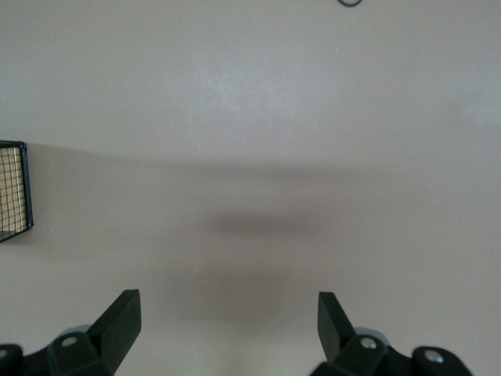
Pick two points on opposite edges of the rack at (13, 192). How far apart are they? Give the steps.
Real size ≈ 16.5 cm
Opposite edges: (16, 141), (16, 235)
Size in pixels = 235 - 141 = 94 px
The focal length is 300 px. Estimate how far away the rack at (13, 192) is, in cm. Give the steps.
Depth = focal length × real size / size in pixels = 300 × 16.5 / 94 = 52.7 cm
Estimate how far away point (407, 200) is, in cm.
54.4
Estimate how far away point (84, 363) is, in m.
0.098
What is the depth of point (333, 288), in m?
0.579
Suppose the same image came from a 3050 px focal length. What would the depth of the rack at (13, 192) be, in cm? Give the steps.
Depth = focal length × real size / size in pixels = 3050 × 16.5 / 94 = 535.4 cm
